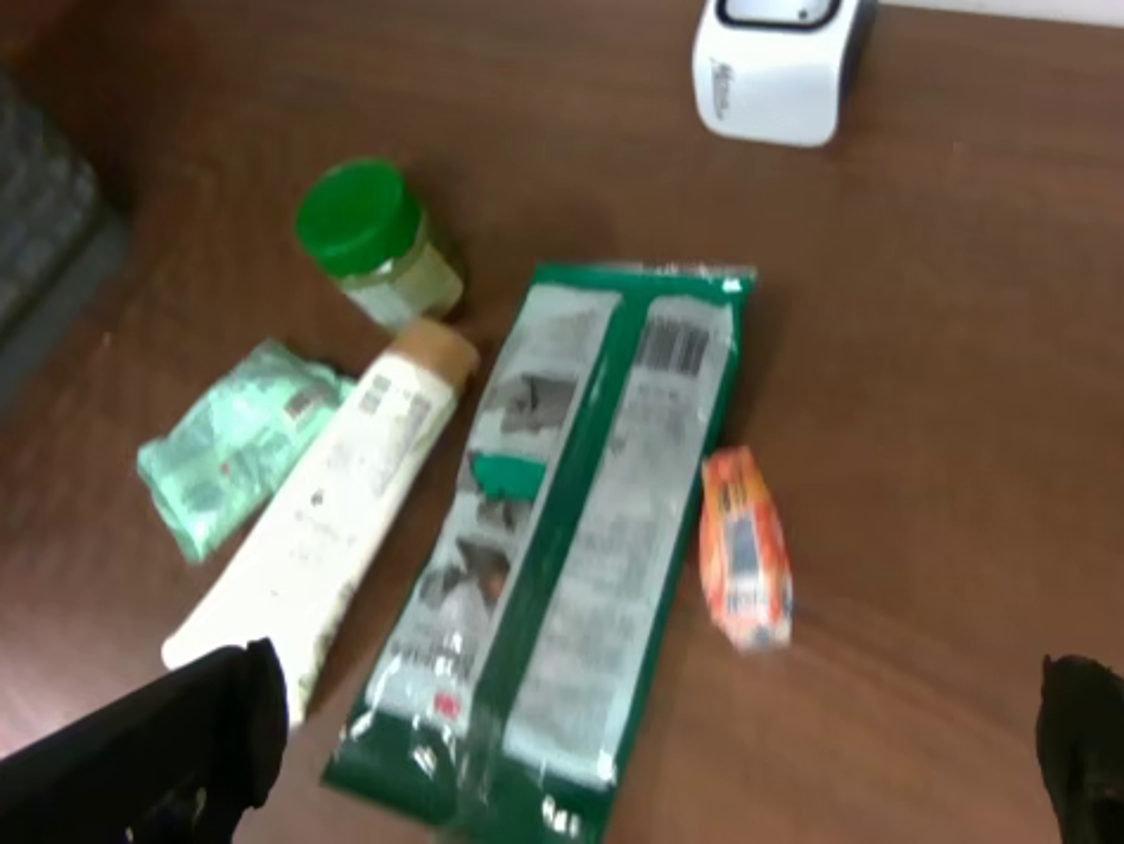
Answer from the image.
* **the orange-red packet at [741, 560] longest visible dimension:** 85 millimetres
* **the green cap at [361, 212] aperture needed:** 64 millimetres
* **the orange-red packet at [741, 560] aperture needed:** 34 millimetres
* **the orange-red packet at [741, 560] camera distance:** 311 millimetres
